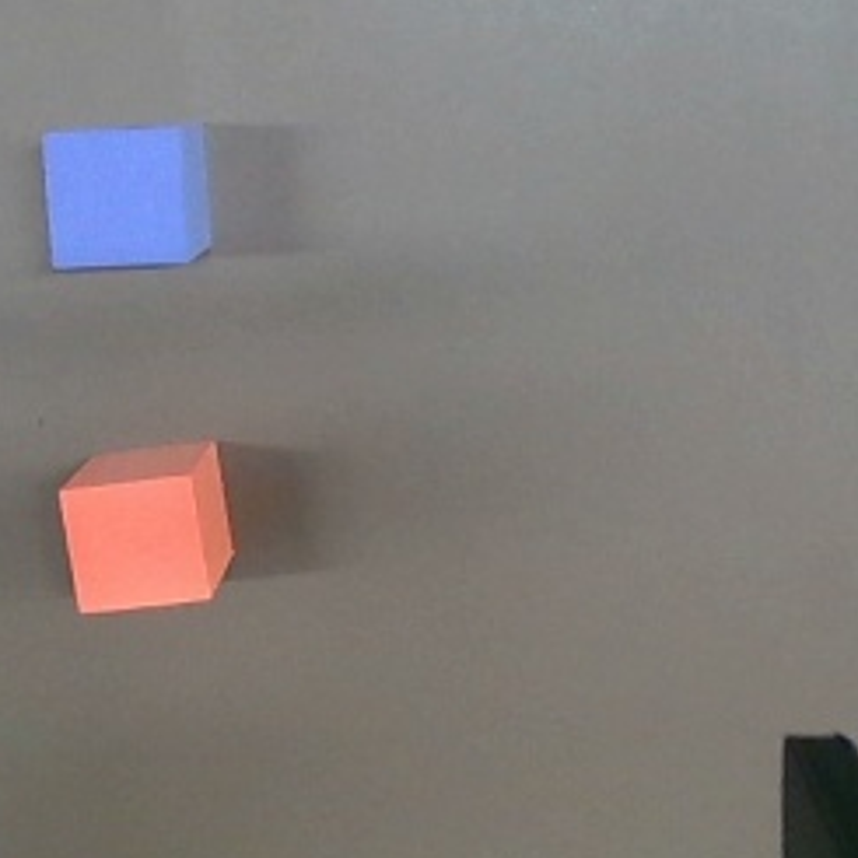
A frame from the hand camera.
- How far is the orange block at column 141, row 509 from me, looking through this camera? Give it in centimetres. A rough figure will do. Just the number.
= 62
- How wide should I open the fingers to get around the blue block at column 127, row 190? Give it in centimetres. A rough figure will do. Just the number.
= 7
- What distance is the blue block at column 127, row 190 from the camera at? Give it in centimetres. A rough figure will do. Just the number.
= 59
